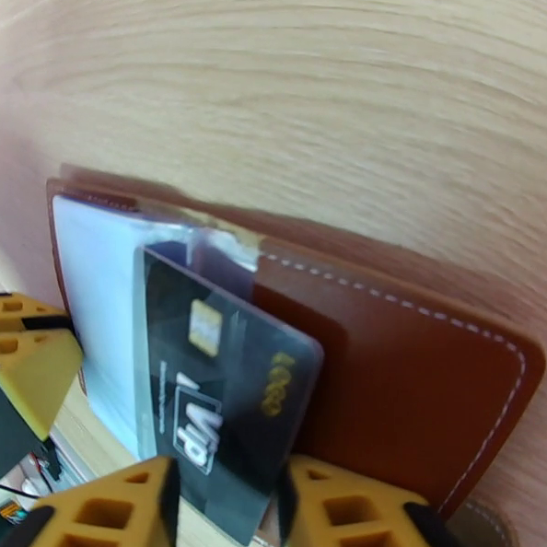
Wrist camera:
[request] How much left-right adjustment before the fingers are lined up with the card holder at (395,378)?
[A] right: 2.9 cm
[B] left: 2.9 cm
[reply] [A] right: 2.9 cm
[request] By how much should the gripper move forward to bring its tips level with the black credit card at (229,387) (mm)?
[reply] 7 mm
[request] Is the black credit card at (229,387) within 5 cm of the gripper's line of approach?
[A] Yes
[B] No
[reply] [A] Yes
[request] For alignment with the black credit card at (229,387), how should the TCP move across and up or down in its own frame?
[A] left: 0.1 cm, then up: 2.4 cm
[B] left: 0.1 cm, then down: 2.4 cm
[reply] [A] left: 0.1 cm, then up: 2.4 cm
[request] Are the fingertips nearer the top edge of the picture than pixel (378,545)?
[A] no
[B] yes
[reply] [B] yes
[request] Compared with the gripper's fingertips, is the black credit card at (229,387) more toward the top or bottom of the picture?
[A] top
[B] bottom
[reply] [A] top
